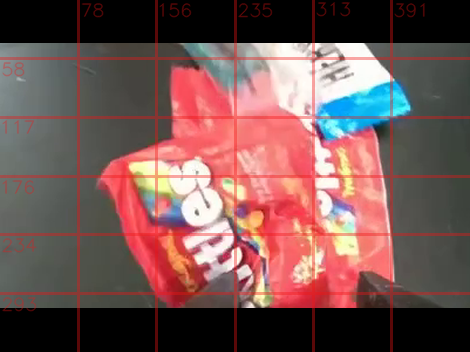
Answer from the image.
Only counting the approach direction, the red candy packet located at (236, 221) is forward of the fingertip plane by 0.8 centimeters.
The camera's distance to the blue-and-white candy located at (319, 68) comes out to 13.9 centimeters.
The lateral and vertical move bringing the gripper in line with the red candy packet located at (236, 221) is 1.7 centimeters to the left and 1.9 centimeters up.
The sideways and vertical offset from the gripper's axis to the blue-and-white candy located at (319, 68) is 1.2 centimeters to the right and 6.2 centimeters up.
